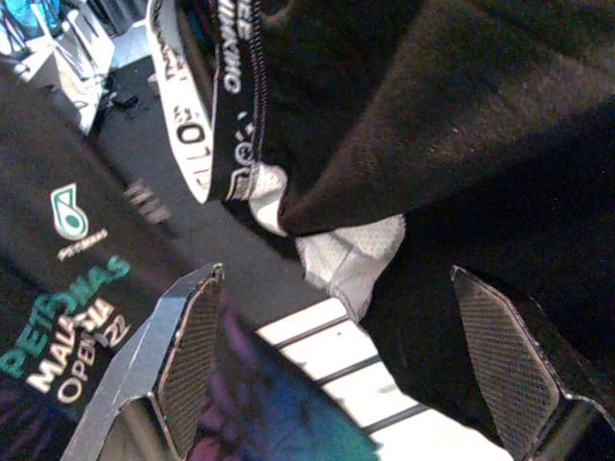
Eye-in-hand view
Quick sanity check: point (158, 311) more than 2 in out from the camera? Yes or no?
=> yes
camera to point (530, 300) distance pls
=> 3.4 in
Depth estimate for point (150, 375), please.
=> 2.8 in
